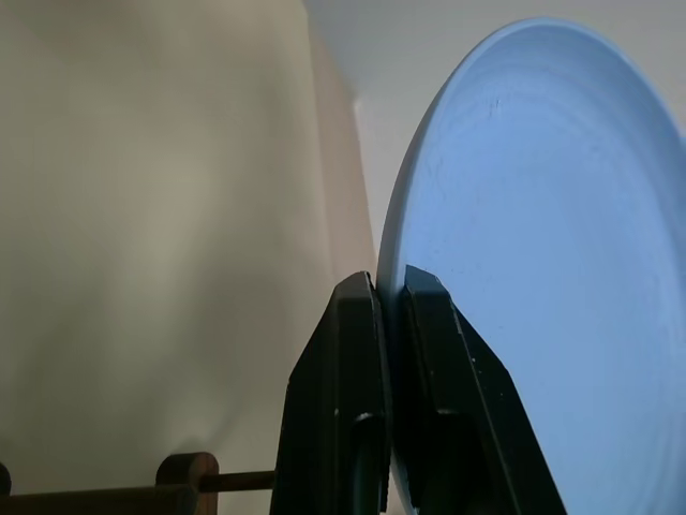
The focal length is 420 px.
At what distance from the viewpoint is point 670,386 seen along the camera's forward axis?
0.567 ft

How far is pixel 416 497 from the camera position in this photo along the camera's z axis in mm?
67

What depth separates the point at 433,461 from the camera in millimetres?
63

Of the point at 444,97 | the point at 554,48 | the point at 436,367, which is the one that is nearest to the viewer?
the point at 436,367

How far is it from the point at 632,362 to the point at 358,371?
6.16 inches

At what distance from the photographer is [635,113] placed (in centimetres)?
16.9

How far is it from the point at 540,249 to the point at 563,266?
0.047ft

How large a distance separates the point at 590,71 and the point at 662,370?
4.90 inches

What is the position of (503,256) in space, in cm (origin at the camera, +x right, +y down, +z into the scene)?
(5.3, 0.0, 13.5)

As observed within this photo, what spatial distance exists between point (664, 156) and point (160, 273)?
253 millimetres

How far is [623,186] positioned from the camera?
176 millimetres

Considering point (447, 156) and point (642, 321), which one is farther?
point (642, 321)

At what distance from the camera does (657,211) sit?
18.6 centimetres

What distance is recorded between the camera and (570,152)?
0.158m

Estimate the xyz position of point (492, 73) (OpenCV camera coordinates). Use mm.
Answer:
(47, -55, 127)

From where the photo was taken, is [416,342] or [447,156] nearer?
[416,342]

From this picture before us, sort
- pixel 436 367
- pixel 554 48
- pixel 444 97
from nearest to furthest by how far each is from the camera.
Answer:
pixel 436 367
pixel 444 97
pixel 554 48

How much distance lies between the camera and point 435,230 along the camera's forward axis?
117 mm

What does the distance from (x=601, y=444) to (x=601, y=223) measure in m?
0.083

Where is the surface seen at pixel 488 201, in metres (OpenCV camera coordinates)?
(0.047, -0.017, 0.132)

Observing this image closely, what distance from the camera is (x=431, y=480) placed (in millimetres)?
64

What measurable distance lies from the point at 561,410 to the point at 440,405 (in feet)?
0.349

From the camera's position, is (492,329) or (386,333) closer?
(386,333)
